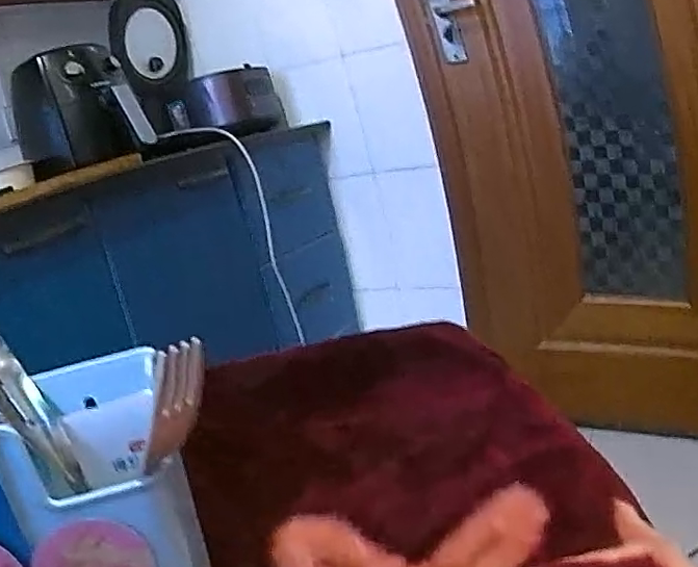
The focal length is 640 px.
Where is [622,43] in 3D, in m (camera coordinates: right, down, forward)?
(0.605, -0.547, 1.223)

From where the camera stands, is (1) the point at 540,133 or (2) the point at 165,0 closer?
(1) the point at 540,133

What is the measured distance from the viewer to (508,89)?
135.0 cm

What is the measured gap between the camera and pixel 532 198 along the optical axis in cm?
140.4

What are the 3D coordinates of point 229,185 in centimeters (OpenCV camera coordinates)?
(-22.4, -19.7, 124.4)

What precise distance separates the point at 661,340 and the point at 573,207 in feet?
1.145

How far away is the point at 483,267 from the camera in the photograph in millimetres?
1501

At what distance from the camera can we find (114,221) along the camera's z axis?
3.165ft

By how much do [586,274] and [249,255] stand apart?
29.73 inches

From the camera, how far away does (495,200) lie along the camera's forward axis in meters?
1.440

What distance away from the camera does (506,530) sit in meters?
0.289

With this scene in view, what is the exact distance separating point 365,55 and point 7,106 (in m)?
0.841

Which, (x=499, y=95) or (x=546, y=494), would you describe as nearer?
(x=546, y=494)

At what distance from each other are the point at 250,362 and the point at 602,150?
42.52 inches

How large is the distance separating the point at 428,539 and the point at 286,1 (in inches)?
58.22

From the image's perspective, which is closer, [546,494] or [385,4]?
[546,494]

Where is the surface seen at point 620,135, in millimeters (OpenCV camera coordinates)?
(599, -353, 1289)

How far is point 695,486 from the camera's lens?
1.208 metres

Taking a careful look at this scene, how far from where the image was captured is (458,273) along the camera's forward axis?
5.108 feet

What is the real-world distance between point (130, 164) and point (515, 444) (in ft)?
2.703

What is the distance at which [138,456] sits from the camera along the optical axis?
0.886ft

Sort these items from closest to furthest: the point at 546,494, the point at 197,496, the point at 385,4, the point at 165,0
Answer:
1. the point at 546,494
2. the point at 197,496
3. the point at 385,4
4. the point at 165,0

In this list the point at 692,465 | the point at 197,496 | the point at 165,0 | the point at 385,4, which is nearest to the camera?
the point at 197,496
